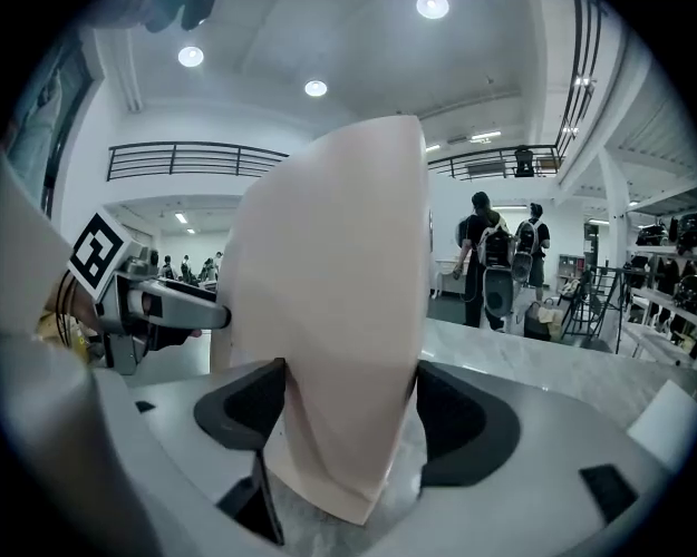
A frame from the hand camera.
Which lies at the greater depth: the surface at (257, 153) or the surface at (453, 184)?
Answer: the surface at (257, 153)
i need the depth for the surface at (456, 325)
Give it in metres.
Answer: 0.46 m
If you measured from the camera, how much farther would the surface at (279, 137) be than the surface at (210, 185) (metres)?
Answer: 1.04 m
